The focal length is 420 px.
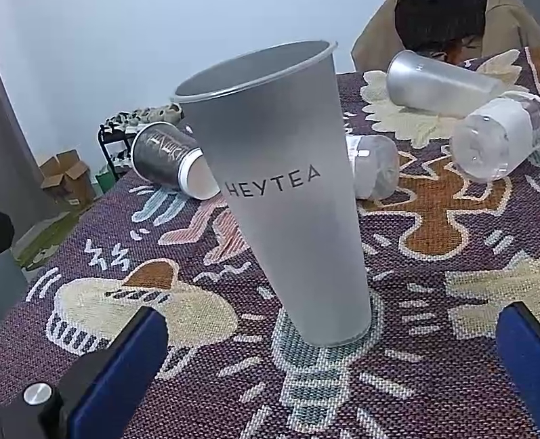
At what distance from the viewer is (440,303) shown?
0.887 ft

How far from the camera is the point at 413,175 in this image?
1.369 ft

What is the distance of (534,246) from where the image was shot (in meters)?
0.276

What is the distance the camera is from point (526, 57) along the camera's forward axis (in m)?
0.529

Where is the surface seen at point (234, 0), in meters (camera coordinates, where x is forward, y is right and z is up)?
(1.807, -0.198, 1.045)

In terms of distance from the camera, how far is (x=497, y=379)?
0.204m

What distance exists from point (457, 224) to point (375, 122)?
0.281 m

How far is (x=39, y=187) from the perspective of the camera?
2.731 m

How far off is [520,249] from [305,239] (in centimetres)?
18.4

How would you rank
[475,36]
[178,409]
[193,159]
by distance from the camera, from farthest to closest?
1. [475,36]
2. [193,159]
3. [178,409]

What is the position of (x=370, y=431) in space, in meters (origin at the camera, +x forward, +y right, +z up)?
(0.210, 0.053, -0.122)

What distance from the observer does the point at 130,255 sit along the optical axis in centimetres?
45.7

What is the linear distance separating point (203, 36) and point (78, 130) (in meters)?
1.167

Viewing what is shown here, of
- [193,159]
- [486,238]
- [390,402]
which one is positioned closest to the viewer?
[390,402]

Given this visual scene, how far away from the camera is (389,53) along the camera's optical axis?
3.628 ft

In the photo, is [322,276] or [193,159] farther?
[193,159]

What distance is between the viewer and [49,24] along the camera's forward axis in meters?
2.130

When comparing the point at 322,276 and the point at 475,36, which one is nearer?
the point at 322,276

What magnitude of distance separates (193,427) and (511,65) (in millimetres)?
635

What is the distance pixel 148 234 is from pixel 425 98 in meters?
0.403

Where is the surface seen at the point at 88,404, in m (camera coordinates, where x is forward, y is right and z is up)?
(0.074, -0.038, -0.038)

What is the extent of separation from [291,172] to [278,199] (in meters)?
0.016

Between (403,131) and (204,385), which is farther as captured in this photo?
(403,131)
